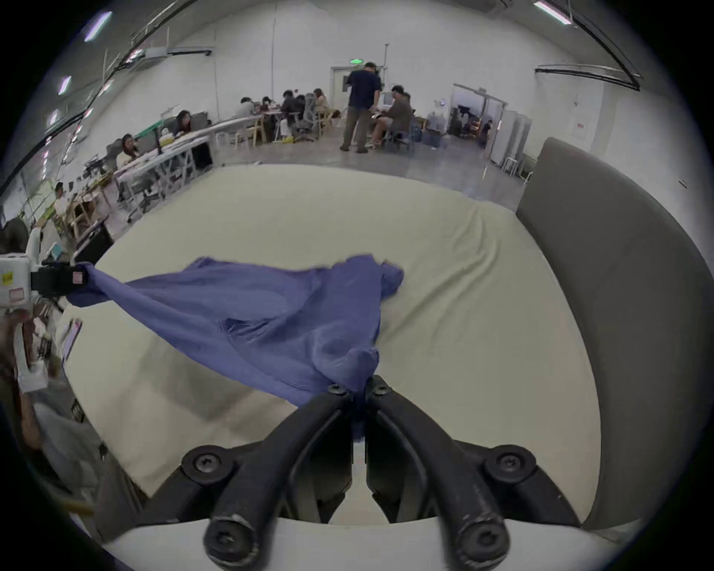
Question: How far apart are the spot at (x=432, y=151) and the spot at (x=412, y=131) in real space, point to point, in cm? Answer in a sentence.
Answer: In the real scene, the spot at (x=432, y=151) and the spot at (x=412, y=131) are separated by 113.1 cm, point to point.

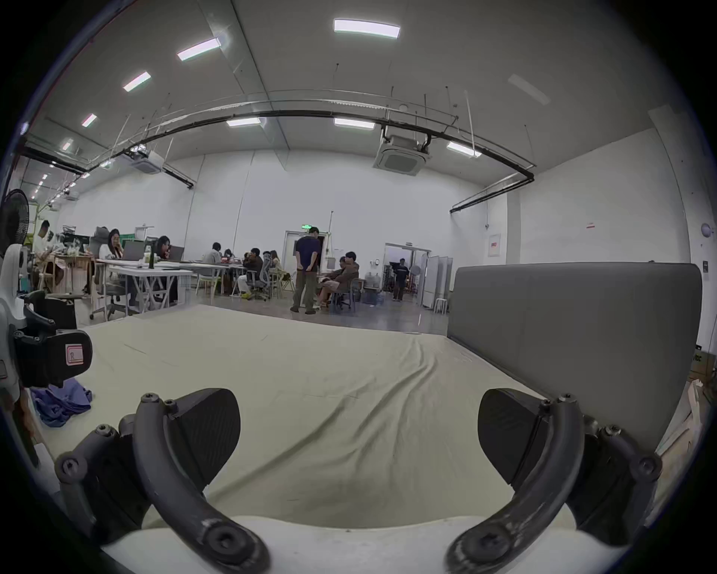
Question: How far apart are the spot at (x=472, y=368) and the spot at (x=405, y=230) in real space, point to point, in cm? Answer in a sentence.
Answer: In the real scene, the spot at (x=472, y=368) and the spot at (x=405, y=230) are separated by 706.2 cm, point to point.

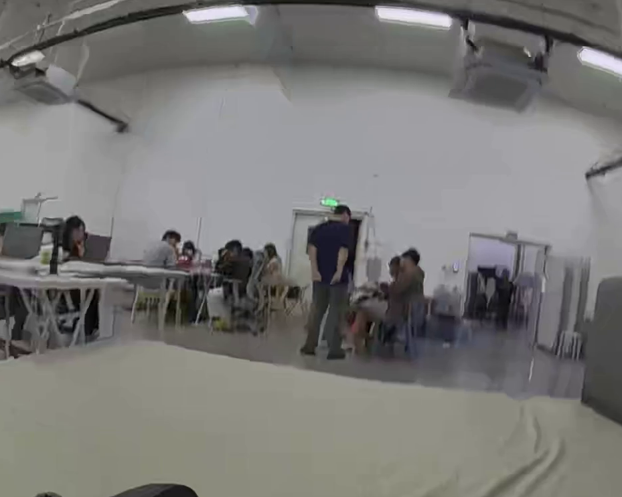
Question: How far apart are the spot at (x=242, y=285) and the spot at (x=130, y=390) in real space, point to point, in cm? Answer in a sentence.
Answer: In the real scene, the spot at (x=242, y=285) and the spot at (x=130, y=390) are separated by 401.2 cm, point to point.

